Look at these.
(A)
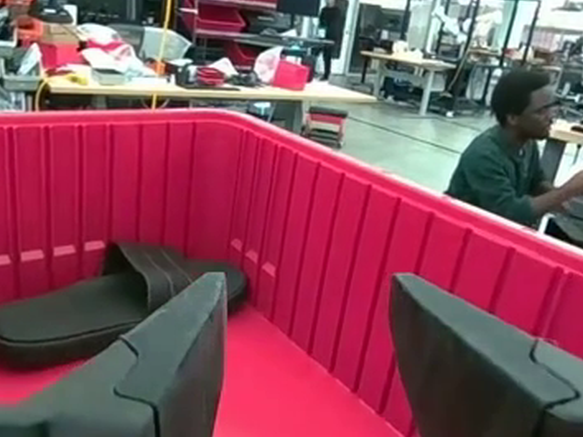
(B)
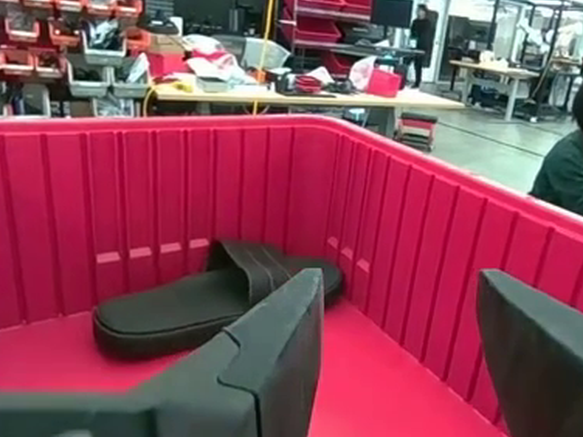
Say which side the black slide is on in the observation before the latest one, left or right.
left
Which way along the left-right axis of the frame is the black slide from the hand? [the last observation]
left
